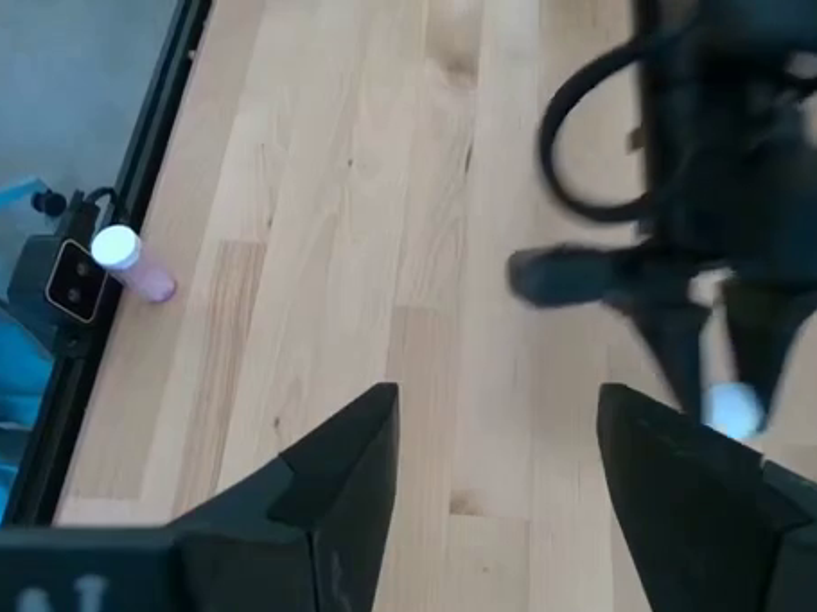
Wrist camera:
If the robot moves its gripper to the right, does the gripper move toward the white cap seen at (x=114, y=243)?
1. Yes 2. No
2
Can you say whether the bottle seen at (x=142, y=275) must move left to come in line with the gripper, which is not moving?
1. Yes 2. No
2
Would advancing the gripper 40 cm along its pointing direction leave the fingertips short of the point level with the white cap seen at (x=114, y=243)?
1. No 2. Yes
1
